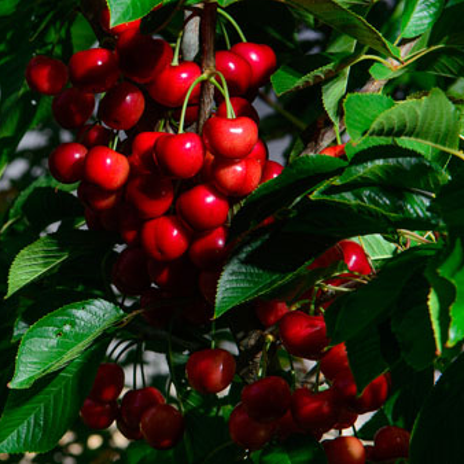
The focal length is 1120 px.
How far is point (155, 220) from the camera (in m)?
0.483
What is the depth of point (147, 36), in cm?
48.3
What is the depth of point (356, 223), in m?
0.407
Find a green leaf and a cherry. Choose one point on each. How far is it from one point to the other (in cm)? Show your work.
Green leaf: pixel (44, 408), depth ~ 49.2 cm
Cherry: pixel (231, 136), depth ~ 44.8 cm
Gap in the image plane ~ 13.9 cm
Depth gap = 49.2 - 44.8 = 4.4 cm
Straight-line distance = sqrt(gap in the image plane**2 + depth gap**2) = sqrt(13.9**2 + 4.4**2) = 14.6 cm
